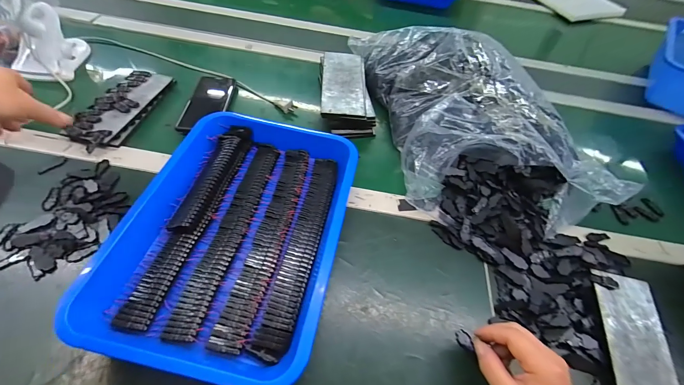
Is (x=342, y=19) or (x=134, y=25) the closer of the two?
(x=134, y=25)

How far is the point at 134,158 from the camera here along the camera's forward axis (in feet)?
1.585

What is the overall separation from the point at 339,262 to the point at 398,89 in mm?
371

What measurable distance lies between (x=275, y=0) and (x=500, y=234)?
50.96 inches

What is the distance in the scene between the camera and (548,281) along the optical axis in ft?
1.346

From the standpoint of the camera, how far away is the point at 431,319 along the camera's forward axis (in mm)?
369

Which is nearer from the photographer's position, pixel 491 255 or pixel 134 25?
pixel 491 255

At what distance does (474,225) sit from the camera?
17.60 inches

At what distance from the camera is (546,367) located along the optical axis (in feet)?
0.879

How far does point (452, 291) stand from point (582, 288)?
17.4 cm

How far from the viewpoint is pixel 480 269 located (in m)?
0.422

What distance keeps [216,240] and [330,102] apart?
30.8 cm

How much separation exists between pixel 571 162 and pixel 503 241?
0.212 metres

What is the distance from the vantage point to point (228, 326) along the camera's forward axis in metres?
0.334

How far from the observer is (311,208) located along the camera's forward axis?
1.415 ft

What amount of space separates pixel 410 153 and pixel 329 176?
5.40 inches

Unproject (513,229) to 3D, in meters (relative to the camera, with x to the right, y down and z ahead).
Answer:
(0.255, 0.054, 0.437)

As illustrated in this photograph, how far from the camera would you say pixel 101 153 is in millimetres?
474

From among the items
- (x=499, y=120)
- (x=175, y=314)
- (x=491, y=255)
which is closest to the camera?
(x=175, y=314)

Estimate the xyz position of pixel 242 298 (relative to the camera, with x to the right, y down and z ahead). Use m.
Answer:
(-0.119, 0.126, 0.352)

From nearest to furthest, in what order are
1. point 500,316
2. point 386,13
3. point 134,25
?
point 500,316
point 134,25
point 386,13

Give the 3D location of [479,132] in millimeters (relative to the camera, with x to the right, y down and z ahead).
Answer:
(211, -91, 452)

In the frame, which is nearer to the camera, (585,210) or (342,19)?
(585,210)
